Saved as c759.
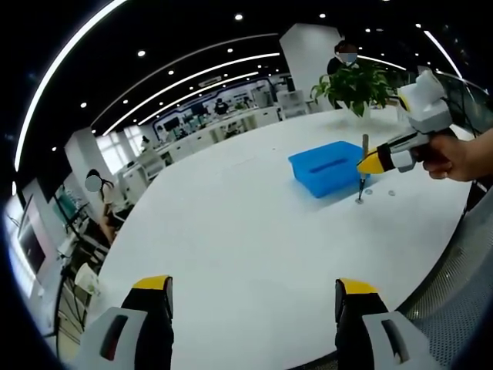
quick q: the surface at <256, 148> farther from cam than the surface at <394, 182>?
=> Yes.
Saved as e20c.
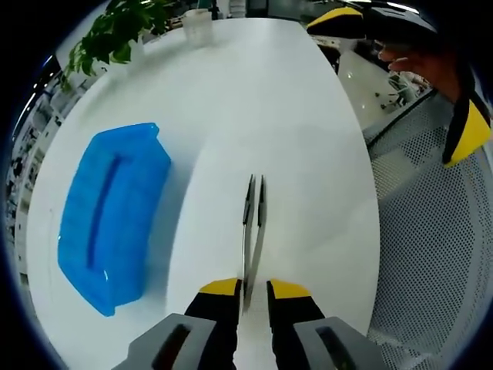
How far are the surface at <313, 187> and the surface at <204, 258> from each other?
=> 118 mm.
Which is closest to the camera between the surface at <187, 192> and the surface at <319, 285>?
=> The surface at <319, 285>.
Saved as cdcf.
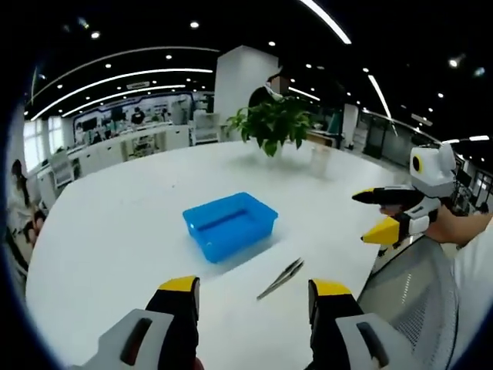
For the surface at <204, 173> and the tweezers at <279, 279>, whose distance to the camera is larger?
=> The surface at <204, 173>.
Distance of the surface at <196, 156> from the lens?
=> 822 mm.
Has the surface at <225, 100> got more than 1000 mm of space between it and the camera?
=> Yes.
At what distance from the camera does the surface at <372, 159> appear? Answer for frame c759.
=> 184 mm.
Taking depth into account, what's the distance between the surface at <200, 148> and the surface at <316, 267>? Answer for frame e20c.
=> 164 mm.
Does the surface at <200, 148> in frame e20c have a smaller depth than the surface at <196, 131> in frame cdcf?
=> Yes.
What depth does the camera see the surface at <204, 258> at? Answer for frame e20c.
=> 127 mm.
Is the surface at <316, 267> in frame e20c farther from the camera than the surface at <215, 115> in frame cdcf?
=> No.
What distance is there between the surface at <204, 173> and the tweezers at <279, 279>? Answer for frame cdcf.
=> 498 mm.
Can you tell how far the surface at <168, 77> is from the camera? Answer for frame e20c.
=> 227 mm.
